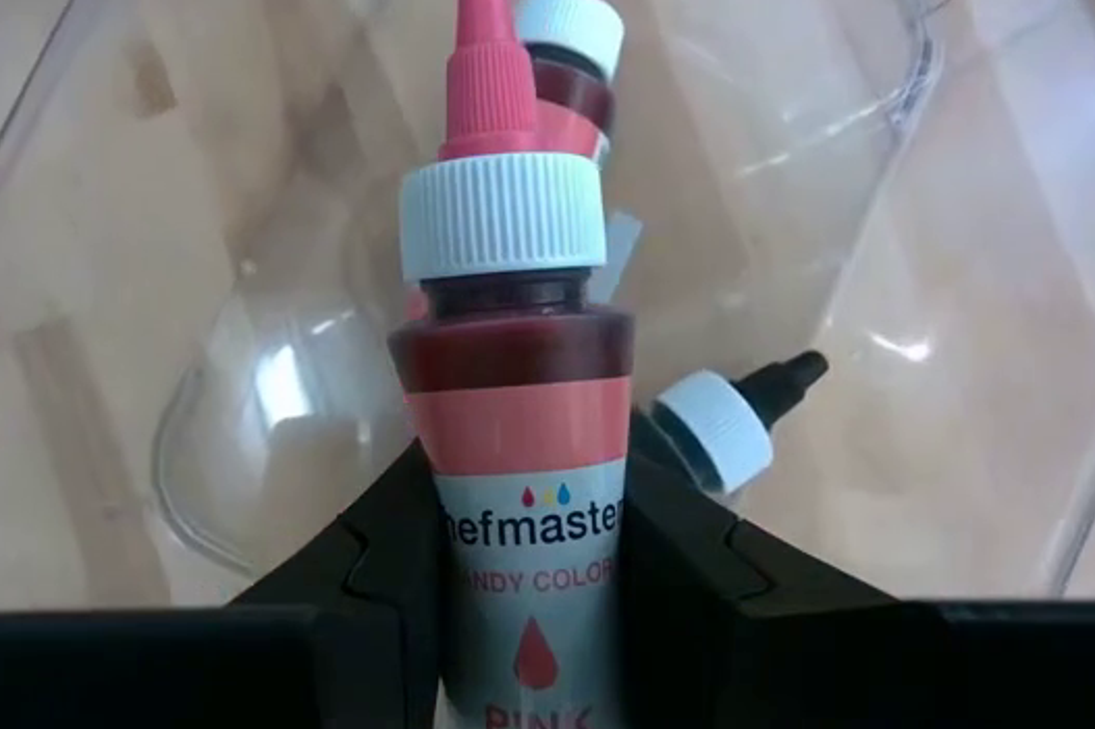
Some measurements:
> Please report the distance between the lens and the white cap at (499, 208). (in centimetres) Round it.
about 8 centimetres
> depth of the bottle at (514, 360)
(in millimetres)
about 75 millimetres
